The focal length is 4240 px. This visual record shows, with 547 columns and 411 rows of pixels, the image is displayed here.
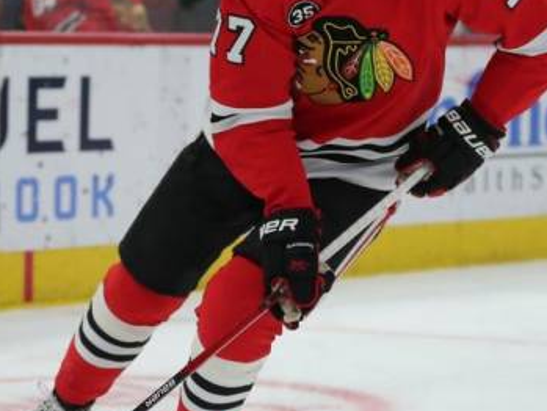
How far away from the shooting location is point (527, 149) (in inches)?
636

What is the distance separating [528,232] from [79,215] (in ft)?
11.1

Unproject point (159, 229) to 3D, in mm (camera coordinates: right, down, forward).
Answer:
(-198, 42, 7333)

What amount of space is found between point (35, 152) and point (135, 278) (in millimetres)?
5662

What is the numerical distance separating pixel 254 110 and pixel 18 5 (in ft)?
20.7

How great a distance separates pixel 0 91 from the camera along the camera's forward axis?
508 inches

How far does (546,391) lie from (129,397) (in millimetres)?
1073

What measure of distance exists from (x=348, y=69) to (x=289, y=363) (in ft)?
13.0

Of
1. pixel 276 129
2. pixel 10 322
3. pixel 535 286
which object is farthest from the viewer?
pixel 535 286

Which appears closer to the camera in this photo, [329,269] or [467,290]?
[329,269]

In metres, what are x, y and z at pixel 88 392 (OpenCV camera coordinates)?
(-0.34, 0.35, 7.82)

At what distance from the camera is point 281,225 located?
6.82m

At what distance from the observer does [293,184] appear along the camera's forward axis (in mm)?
6911

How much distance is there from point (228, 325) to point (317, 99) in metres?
0.43

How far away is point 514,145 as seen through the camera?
52.6 feet

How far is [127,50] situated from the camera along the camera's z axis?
13648mm

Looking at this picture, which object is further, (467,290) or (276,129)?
(467,290)

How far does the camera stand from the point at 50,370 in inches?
429

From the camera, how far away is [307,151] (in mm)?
7391

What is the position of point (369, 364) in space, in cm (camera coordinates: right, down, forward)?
(25, 42, 1114)

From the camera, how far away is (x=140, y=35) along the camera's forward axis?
1375 cm

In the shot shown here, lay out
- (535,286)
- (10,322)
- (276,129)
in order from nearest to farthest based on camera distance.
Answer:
1. (276,129)
2. (10,322)
3. (535,286)

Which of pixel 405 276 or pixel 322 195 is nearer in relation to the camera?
pixel 322 195
